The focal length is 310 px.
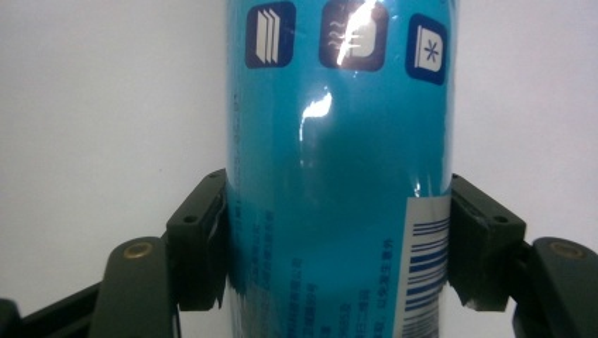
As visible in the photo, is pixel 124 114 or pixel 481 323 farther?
pixel 481 323

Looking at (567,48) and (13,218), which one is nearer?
(13,218)

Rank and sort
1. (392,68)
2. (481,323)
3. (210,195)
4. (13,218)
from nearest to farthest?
(392,68)
(210,195)
(13,218)
(481,323)

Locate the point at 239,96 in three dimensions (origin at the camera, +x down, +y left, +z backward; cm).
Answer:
(-1.6, 1.3, -6.8)

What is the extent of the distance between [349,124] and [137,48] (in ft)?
0.46

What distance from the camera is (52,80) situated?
0.481ft

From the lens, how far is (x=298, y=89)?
60 mm

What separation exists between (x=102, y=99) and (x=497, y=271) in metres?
0.17

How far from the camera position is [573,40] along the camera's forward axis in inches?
7.93

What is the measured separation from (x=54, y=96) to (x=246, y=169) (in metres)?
0.14

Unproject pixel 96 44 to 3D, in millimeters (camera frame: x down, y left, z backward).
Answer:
(-62, 100, -150)

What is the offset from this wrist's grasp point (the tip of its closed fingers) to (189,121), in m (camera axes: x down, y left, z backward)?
(-0.032, 0.066, -0.044)

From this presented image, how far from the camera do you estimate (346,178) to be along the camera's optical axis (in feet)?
0.20

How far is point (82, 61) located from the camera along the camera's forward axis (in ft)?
0.49

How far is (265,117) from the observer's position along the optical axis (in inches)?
2.52

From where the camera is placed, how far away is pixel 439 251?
0.07m

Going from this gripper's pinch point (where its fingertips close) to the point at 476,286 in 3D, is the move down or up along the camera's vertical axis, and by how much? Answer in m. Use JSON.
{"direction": "down", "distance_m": 0.021}

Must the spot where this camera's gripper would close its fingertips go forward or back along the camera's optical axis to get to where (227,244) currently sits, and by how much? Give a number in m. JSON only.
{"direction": "back", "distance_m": 0.031}

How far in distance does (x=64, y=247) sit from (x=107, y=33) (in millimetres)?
107

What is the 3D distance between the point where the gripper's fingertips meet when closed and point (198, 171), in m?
0.08

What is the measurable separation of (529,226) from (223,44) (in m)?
0.21

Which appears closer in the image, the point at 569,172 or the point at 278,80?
the point at 278,80

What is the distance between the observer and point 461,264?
0.08 m

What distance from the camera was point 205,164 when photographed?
0.16 metres

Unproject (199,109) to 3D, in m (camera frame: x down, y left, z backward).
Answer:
(-0.031, 0.052, -0.158)

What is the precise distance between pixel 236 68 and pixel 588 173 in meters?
0.25

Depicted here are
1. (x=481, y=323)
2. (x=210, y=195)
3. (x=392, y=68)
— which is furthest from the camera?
(x=481, y=323)
